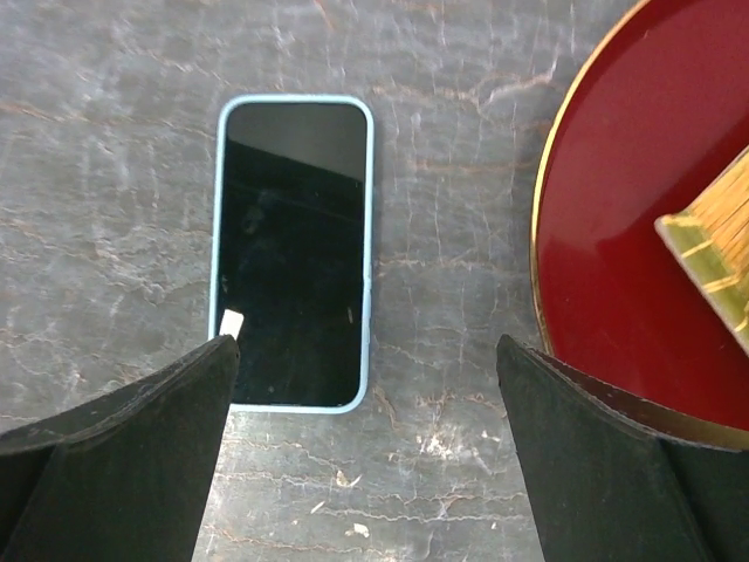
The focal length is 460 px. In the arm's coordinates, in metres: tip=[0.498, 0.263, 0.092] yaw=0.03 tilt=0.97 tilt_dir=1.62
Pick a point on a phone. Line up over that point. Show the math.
Phone: pixel (293, 204)
Spot straight below the gripper: (373, 341)
Error right in the image ≈ -0.037 m
Error up in the image ≈ 0.065 m
Image right, in the arm's axes = (cos(yaw), sin(yaw)) = (cos(0.03), sin(0.03)) = (1.000, 0.030)
Image up, in the arm's axes = (-sin(yaw), cos(yaw)) = (-0.030, 1.000)
Move = error right * image right + error up * image up = -0.037 * (1.000, 0.030) + 0.065 * (-0.030, 1.000) = (-0.039, 0.064) m
Target = tip + move = (0.498, 0.263) + (-0.039, 0.064) = (0.459, 0.327) m
Length of the move = sqrt((-0.039)^2 + 0.064^2) = 0.075 m
Lined up already (within 0.02 m)? 0.075 >= 0.02, so no
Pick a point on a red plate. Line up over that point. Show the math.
Red plate: pixel (651, 122)
Spot straight below the gripper: (373, 341)
Error right in the image ≈ 0.135 m
Error up in the image ≈ 0.103 m
Image right, in the arm's axes = (cos(yaw), sin(yaw)) = (cos(0.03), sin(0.03)) = (1.000, 0.030)
Image up, in the arm's axes = (-sin(yaw), cos(yaw)) = (-0.030, 1.000)
Move = error right * image right + error up * image up = 0.135 * (1.000, 0.030) + 0.103 * (-0.030, 1.000) = (0.132, 0.107) m
Target = tip + move = (0.498, 0.263) + (0.132, 0.107) = (0.630, 0.370) m
Length of the move = sqrt(0.132^2 + 0.107^2) = 0.170 m
Lined up already (within 0.02 m)? 0.170 >= 0.02, so no
